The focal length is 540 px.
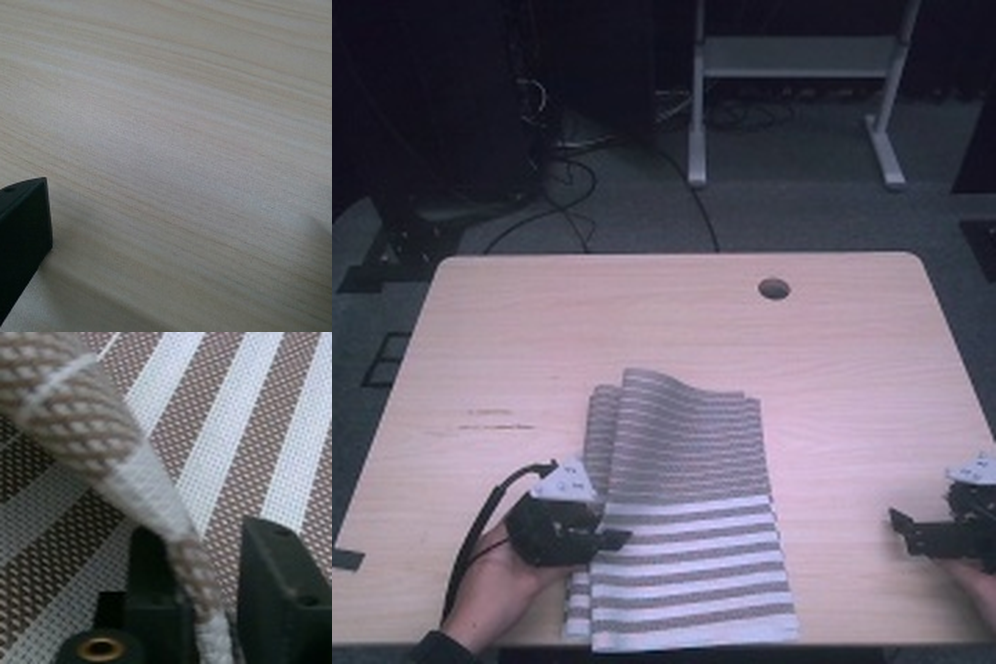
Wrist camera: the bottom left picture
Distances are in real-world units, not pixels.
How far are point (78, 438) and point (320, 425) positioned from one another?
108 millimetres

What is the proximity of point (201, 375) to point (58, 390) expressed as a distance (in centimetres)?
9.9

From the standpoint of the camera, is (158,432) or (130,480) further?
(158,432)

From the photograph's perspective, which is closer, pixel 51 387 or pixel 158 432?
pixel 51 387

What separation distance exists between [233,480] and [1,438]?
5.9cm

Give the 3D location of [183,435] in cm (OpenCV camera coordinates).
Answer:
(0.5, -1.7, 15.4)

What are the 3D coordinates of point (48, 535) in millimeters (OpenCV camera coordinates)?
(-23, 7, 105)

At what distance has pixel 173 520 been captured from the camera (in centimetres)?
8.0

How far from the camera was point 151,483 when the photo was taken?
0.258 ft

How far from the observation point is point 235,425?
0.159 meters

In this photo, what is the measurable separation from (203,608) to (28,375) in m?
0.041

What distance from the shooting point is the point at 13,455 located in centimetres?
12.0

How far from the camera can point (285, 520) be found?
0.448 feet

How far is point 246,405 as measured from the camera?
16.3cm

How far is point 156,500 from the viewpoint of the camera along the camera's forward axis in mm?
79

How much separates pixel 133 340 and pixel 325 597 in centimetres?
11.7

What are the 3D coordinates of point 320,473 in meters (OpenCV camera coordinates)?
(0.044, -0.007, 0.155)

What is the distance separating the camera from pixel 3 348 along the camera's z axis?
0.071 metres

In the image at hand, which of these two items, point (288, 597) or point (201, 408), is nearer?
point (288, 597)

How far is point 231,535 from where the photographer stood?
0.129 metres

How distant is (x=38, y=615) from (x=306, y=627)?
0.046 metres
